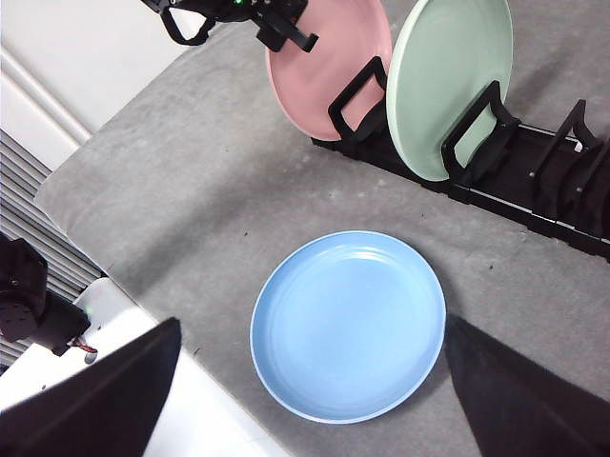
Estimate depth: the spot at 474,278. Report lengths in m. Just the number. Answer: 0.43
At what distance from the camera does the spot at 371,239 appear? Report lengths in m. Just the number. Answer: 0.47
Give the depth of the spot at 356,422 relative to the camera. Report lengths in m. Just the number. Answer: 0.39
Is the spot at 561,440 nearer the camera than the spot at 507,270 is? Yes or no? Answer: yes
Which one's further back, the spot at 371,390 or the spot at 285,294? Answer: spot at 285,294
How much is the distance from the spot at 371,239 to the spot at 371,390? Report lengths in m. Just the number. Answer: 0.16
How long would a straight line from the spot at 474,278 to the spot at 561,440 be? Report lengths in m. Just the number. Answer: 0.37
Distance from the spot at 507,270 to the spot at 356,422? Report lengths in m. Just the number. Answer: 0.20
